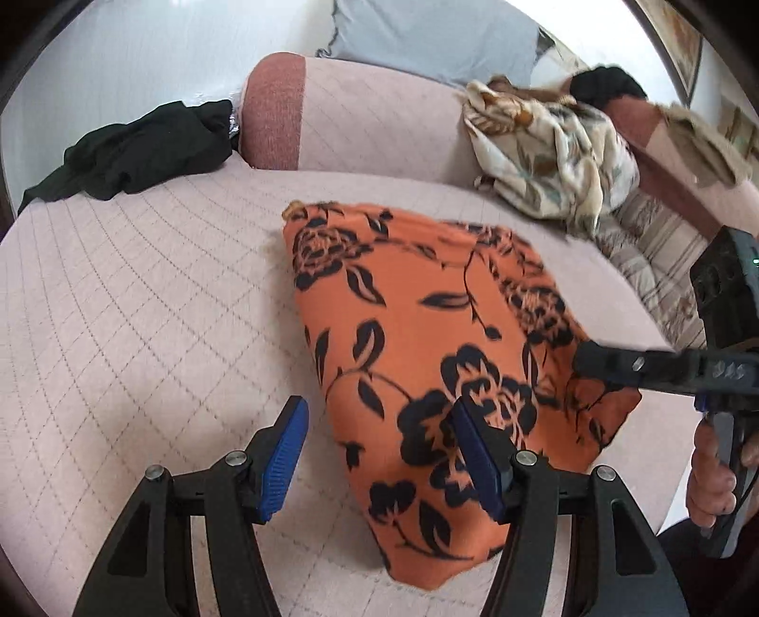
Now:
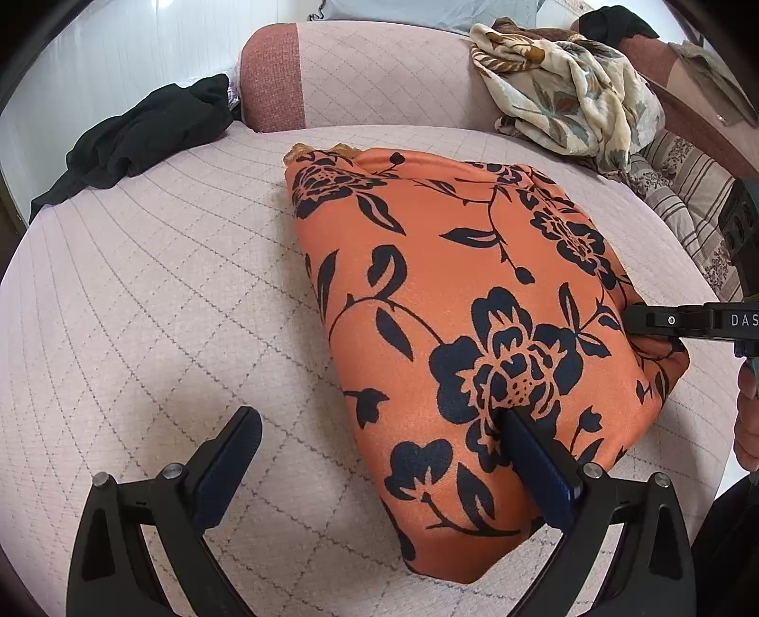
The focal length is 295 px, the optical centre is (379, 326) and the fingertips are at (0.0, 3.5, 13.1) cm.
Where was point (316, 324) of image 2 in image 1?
[311, 382]
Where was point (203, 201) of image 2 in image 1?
[201, 240]
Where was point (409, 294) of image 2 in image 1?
[385, 362]
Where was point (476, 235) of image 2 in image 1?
[450, 298]
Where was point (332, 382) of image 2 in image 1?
[325, 433]
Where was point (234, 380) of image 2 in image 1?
[240, 425]
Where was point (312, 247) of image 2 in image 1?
[310, 321]
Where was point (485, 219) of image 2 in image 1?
[460, 283]
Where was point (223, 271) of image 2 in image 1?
[224, 321]
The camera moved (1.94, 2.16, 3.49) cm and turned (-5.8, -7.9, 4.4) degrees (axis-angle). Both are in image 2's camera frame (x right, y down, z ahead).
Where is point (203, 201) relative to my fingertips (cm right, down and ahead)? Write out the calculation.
Match in image 1: (201, 240)
Lens distortion: too large to triangulate
Depth ≈ 24.4 cm
Right of the camera ≈ -18.1 cm
Down from the camera ≈ -12.9 cm
From the fingertips = (right, down, depth) − fingertips = (-18.1, -12.9, 24.4) − (0.0, 3.5, 13.1) = (-18.1, -16.4, 11.3) cm
Between the fingers? no
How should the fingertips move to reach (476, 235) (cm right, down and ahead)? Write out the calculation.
Match in image 1: (450, 298)
Lens distortion: too large to triangulate
Depth ≈ 14.0 cm
Right of the camera ≈ 5.0 cm
Down from the camera ≈ -4.7 cm
From the fingertips = (right, down, depth) − fingertips = (5.0, -4.7, 14.0) − (0.0, 3.5, 13.1) = (5.0, -8.2, 0.9) cm
Between the fingers? no
